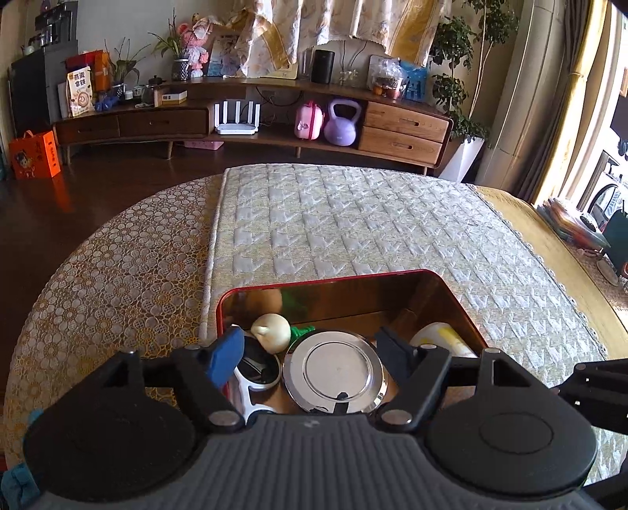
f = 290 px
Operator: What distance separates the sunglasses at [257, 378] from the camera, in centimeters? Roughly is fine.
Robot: 19 centimeters
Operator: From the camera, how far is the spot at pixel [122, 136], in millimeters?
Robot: 1364 millimeters
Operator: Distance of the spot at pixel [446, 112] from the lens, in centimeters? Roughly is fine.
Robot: 150 centimeters
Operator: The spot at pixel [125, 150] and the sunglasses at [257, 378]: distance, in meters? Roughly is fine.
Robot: 2.01 meters
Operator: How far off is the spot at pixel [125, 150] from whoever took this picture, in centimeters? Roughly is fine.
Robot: 158 centimeters
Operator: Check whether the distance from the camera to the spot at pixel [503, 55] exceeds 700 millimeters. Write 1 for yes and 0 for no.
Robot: 1
